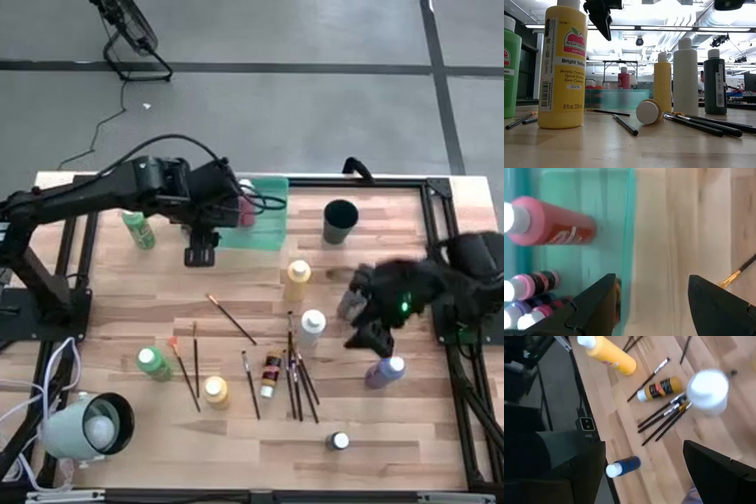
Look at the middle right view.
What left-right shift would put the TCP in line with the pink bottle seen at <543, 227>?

Left by 4.0 inches.

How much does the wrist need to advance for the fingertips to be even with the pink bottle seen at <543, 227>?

4.8 inches.

